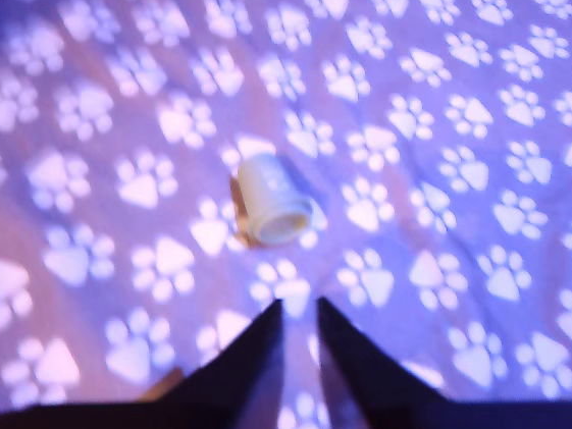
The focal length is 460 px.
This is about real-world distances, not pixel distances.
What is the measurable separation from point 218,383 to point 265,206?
149 mm

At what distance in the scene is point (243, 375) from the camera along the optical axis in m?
0.086

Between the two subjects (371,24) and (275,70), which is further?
(371,24)

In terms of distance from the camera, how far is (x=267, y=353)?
95 millimetres

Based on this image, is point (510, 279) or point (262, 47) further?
point (262, 47)

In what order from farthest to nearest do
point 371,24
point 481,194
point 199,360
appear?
point 371,24, point 481,194, point 199,360

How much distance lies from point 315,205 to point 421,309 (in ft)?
0.265

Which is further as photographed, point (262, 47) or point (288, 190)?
point (262, 47)

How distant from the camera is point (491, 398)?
0.781 ft

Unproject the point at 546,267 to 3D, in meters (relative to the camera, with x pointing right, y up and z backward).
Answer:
(0.152, -0.031, -0.272)

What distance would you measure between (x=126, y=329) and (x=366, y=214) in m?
0.143

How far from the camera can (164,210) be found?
247 millimetres

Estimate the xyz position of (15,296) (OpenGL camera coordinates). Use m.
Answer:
(-0.128, -0.039, -0.218)

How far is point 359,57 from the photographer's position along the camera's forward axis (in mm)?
312

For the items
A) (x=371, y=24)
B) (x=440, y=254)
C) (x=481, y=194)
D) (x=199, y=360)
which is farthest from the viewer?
(x=371, y=24)

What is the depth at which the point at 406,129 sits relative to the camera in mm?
295

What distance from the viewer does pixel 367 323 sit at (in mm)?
243

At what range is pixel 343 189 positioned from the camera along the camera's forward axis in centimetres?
27.1

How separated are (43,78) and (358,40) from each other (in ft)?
0.660

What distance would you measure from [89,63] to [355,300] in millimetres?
206

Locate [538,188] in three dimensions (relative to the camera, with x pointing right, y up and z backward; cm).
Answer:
(16.0, 1.7, -29.5)

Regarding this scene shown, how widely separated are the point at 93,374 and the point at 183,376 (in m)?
0.040

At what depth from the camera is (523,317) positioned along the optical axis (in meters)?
0.258
